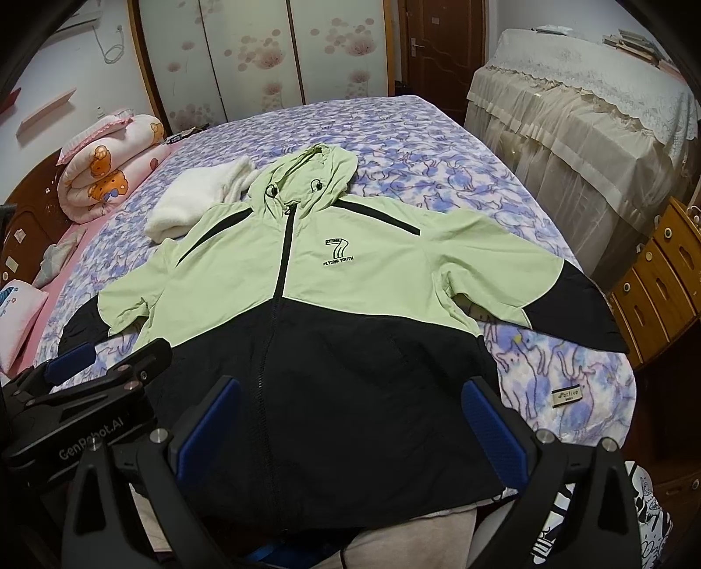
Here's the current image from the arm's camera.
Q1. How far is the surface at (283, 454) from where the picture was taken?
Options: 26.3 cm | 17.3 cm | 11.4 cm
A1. 26.3 cm

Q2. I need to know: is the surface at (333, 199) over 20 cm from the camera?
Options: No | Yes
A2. Yes

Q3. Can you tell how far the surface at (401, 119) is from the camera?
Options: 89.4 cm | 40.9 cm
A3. 89.4 cm

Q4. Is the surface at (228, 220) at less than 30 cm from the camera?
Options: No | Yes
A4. No

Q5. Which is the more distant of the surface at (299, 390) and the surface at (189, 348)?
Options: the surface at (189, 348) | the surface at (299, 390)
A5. the surface at (189, 348)

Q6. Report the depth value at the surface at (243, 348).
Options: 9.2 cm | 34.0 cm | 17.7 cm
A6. 34.0 cm

